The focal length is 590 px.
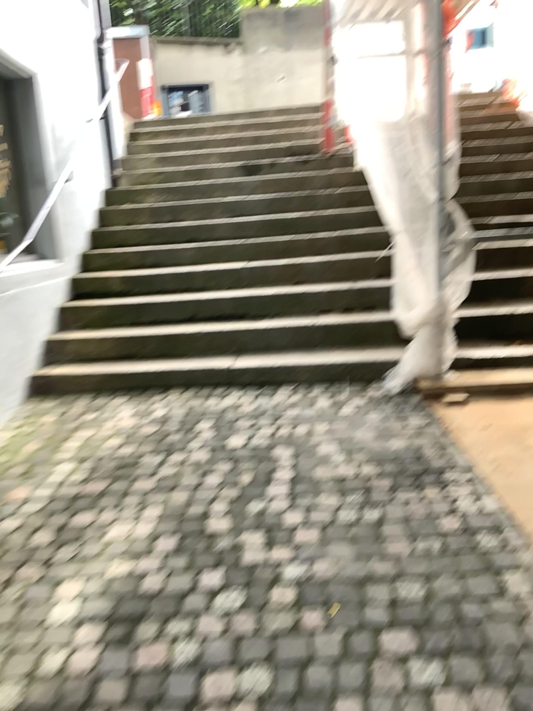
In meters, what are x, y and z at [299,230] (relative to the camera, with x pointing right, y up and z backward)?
(0.29, 0.97, -4.89)

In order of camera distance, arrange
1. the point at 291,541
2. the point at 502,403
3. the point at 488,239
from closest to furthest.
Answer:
the point at 291,541, the point at 502,403, the point at 488,239

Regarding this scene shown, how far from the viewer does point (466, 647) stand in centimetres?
165

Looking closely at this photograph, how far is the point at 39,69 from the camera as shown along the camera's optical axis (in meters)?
4.12

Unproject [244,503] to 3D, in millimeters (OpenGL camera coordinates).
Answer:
(-85, -626, -2391)

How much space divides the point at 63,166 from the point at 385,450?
3.18 metres

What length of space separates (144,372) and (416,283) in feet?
5.63

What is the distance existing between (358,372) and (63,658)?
2.24m

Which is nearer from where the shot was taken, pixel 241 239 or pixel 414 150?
pixel 414 150

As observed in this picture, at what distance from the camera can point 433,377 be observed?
3244mm

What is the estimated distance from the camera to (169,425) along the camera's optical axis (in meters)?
3.09

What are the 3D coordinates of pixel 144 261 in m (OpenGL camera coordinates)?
(-0.95, 0.68, -4.66)

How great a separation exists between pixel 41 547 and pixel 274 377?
1.70 m

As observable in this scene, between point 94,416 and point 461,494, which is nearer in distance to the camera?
point 461,494

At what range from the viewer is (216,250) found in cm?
476

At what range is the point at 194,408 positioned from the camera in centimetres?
325

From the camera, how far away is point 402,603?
1824 millimetres

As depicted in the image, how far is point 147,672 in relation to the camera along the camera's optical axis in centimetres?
167

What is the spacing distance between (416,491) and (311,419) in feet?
2.62

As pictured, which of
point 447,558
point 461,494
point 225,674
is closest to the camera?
point 225,674

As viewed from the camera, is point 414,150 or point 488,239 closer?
point 414,150

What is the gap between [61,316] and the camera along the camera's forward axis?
164 inches

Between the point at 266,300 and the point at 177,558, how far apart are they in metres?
2.36
